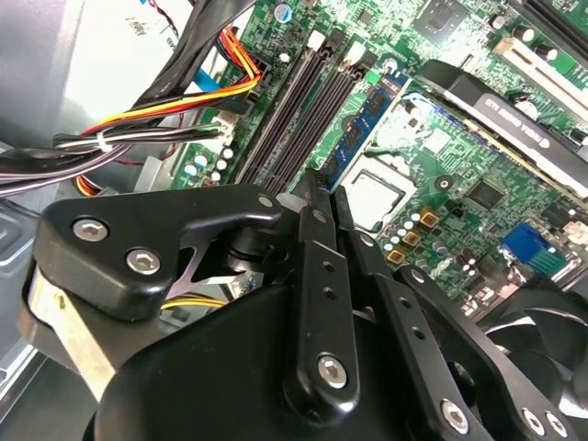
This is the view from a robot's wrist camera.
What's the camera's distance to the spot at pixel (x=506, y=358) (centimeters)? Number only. 10.0
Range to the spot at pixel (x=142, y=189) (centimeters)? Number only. 25.3
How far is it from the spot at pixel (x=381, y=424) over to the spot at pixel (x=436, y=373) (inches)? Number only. 0.7
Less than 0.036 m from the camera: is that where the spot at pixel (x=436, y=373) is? No.
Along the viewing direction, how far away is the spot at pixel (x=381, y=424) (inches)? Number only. 2.7
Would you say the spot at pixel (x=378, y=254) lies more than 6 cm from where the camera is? Yes.
